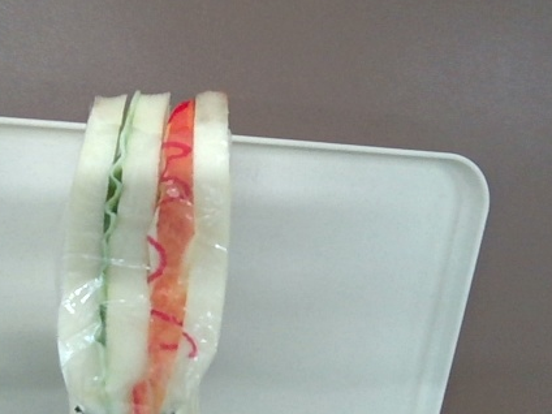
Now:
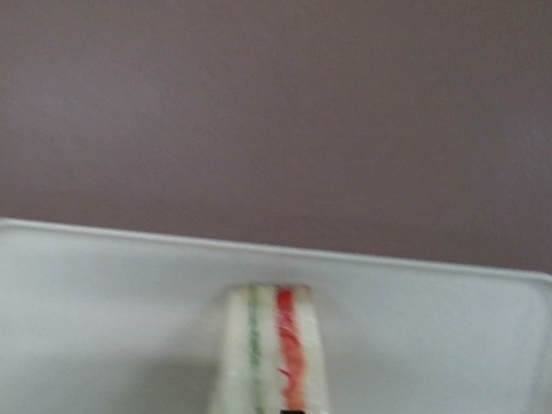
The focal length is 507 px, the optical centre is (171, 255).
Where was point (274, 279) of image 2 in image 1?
hidden
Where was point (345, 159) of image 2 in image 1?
[252, 30]
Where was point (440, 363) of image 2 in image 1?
[353, 249]
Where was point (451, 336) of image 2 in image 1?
[363, 220]
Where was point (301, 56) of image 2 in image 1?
out of view
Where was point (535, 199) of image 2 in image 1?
[443, 74]
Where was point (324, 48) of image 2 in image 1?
out of view
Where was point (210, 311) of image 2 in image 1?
hidden
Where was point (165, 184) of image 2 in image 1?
[54, 62]
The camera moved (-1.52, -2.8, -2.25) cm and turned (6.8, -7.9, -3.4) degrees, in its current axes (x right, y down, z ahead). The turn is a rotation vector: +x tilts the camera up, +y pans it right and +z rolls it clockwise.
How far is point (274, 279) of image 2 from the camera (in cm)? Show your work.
In image 1: hidden, so can't triangulate
Depth by eye ≈ 30.6 cm
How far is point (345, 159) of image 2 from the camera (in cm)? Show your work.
In image 1: (252, 30)
Lens distortion: small
Without the rotation = (252, 30) rotated by (-6.8, 7.9, 3.4) degrees = (332, 100)
Parallax in y = 100 - 159 = -59 px
Pixels from centre = 100 - 255 = -155 px
Depth = (focal length · move down - pixels from centre · move ahead) / parallax = (507 · (-2.8) - (-155) · (-2.25)) / (-59) = (-1419.6 - 348.75) / (-59) = -1768.35 / (-59) = 30.0 cm
